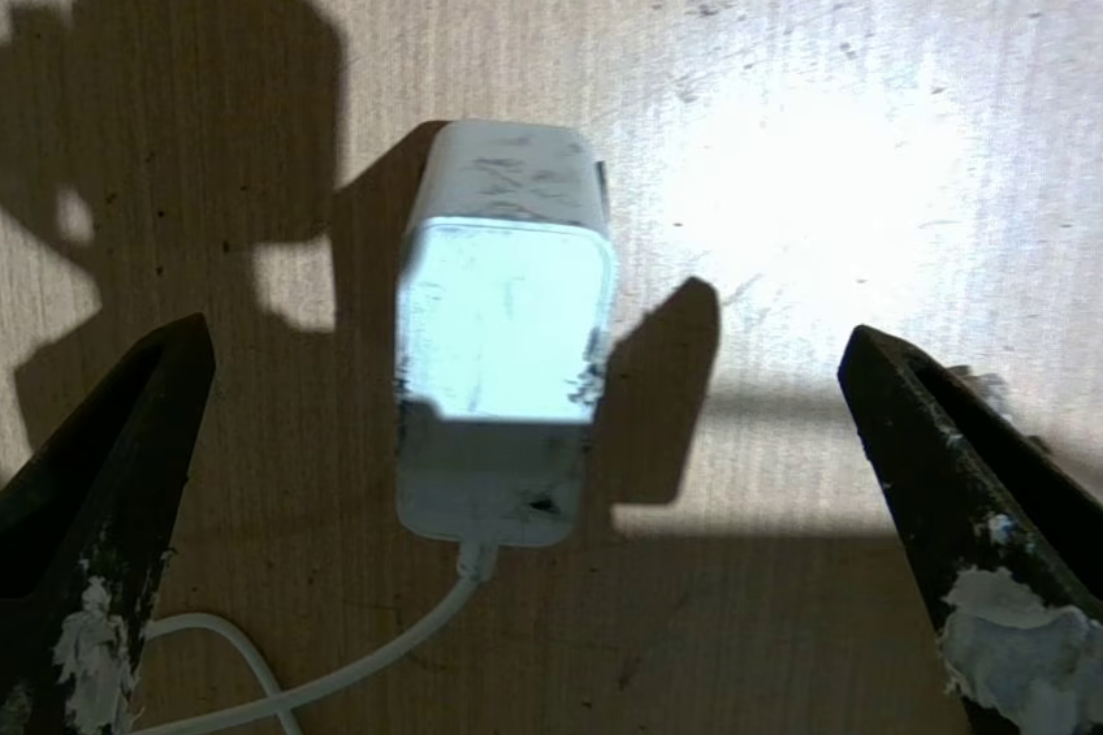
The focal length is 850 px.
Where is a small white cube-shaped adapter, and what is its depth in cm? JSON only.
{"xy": [505, 279], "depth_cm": 12.1}
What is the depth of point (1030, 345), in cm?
18.4
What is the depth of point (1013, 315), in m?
0.18
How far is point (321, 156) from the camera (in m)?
0.17
